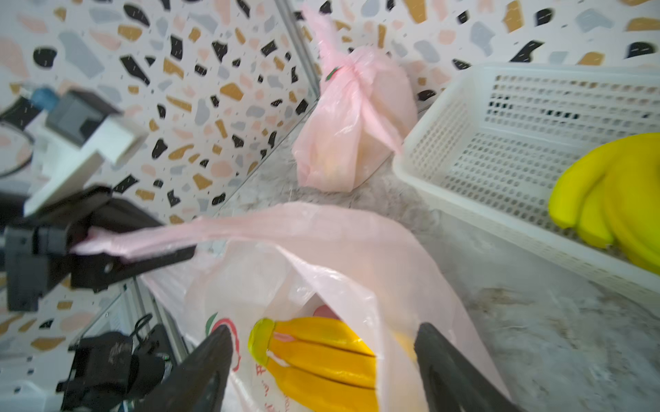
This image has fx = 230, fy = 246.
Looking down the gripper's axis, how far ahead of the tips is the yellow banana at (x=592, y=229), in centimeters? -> 17.3 centimeters
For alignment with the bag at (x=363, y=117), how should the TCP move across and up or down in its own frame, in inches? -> 2.2 inches to the right, 1.6 inches up
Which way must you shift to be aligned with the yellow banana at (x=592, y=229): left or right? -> right
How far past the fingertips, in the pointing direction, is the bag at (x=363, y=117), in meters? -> 0.318 meters
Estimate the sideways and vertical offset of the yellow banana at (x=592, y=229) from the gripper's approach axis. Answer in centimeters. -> 31.6 centimeters to the right, 6.0 centimeters down
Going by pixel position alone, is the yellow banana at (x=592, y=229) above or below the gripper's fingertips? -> above
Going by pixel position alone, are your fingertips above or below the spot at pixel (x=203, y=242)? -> below
